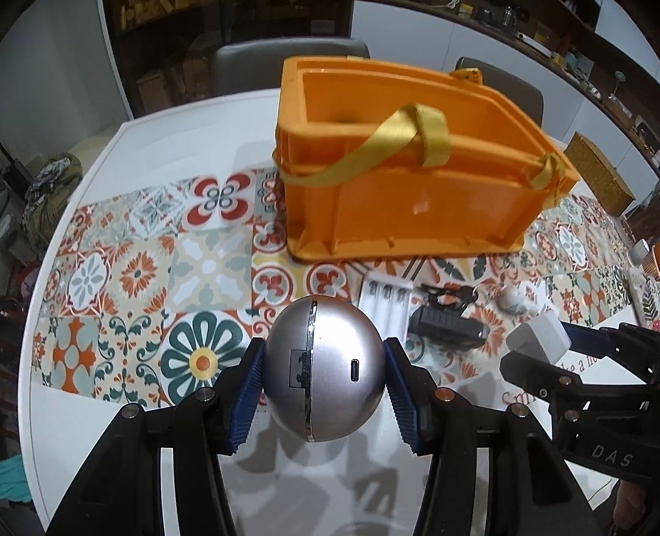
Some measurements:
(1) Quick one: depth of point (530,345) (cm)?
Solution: 12.5 centimetres.
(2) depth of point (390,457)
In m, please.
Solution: 0.177 metres.
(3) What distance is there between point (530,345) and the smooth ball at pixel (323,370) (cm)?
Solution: 13.0 centimetres.
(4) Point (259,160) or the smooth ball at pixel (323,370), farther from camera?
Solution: Point (259,160).
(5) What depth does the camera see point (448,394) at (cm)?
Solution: 7.2 centimetres.
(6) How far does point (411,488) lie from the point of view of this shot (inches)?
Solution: 6.3 inches.
